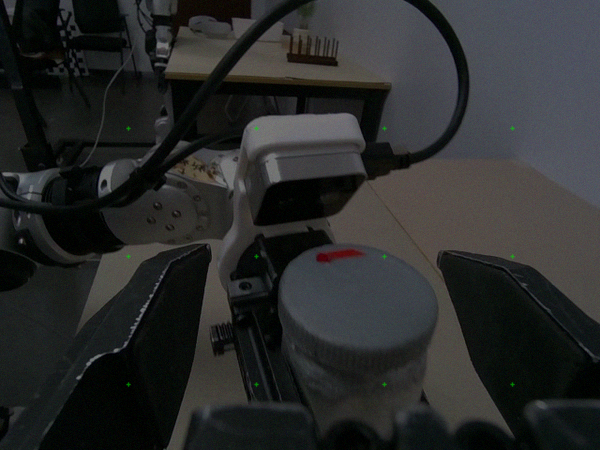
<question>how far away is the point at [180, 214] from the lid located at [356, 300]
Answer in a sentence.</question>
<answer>I get 16.4 centimeters.</answer>
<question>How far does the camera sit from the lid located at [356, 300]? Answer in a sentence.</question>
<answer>It's roughly 9.8 centimeters from the lens.</answer>
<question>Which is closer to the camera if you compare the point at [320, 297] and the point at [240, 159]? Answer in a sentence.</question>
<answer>The point at [320, 297] sits closer.</answer>
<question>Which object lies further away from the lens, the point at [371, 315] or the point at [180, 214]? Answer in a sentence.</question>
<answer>The point at [180, 214] is the more distant one.</answer>
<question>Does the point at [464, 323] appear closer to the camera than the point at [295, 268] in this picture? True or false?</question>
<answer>true</answer>
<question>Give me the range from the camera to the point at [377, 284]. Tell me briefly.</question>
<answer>Depth: 10.4 centimeters.</answer>
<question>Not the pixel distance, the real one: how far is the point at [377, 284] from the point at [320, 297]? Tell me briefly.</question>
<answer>Somewhere around 1.7 centimeters.</answer>
